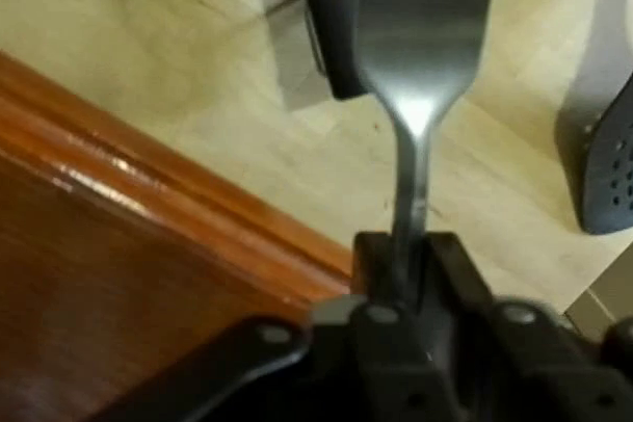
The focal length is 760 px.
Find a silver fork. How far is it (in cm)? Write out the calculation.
Pixel: (418, 19)
Endpoints: (357, 45), (477, 67)
Apparent size = √((477 - 357)² + (67 - 45)²) = 122 px
Real size ≈ 2.5 cm
Depth = focal length · real size / apparent size = 760 · 2.5 / 122 = 15.6 cm
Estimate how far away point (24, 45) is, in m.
0.369
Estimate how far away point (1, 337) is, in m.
0.260
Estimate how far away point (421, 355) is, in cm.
11.4
